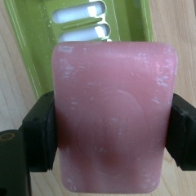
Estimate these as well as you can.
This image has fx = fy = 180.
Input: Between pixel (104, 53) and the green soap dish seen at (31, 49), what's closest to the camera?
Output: Pixel (104, 53) sits closer.
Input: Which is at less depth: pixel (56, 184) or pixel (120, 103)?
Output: Closer: pixel (120, 103)
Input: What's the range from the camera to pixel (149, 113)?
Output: 2.8 inches from the camera.
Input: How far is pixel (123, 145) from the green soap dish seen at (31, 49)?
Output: I get 3.4 inches.
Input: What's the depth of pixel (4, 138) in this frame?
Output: 2.6 inches from the camera.
